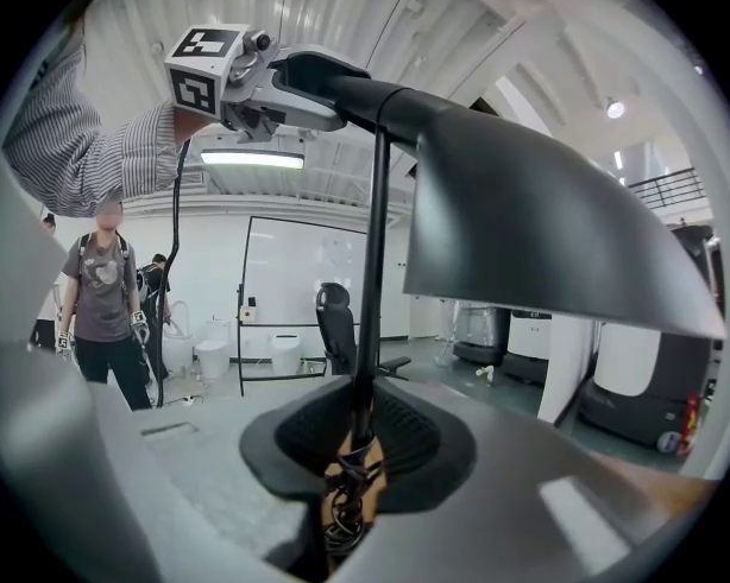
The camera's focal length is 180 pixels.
1. Range to the spot at pixel (319, 143)? Roughly is fine.
175 cm.
2. Of the spot at pixel (265, 362) and the thin black stem at pixel (372, 260), which is a longer way from the camera?
The spot at pixel (265, 362).
3. Taking depth into account, what's the distance between the thin black stem at pixel (372, 260) and the spot at pixel (294, 173)? Roughly is fine.
295 cm.
